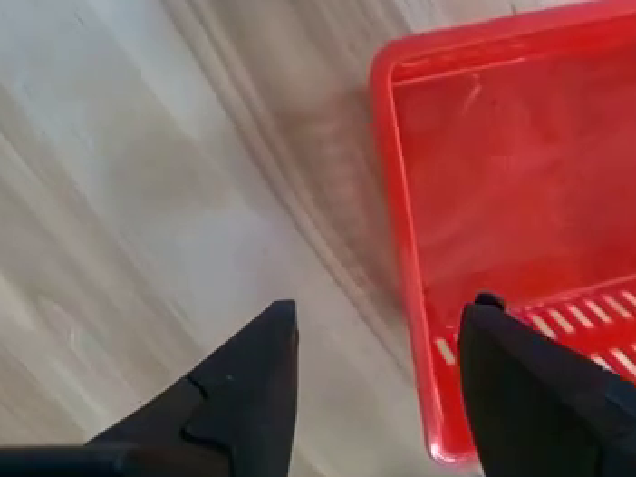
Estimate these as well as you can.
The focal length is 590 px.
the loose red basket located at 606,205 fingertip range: 14.0 cm.
